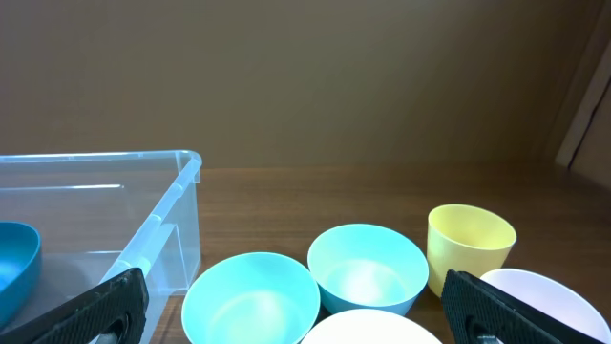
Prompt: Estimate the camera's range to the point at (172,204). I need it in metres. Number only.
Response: 0.258

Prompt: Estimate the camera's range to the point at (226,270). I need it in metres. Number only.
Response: 0.310

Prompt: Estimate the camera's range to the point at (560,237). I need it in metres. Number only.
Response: 0.419

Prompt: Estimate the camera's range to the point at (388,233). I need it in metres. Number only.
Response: 0.356

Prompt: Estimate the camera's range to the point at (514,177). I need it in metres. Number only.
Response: 0.589

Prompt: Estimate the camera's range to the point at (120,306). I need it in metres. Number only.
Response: 0.080

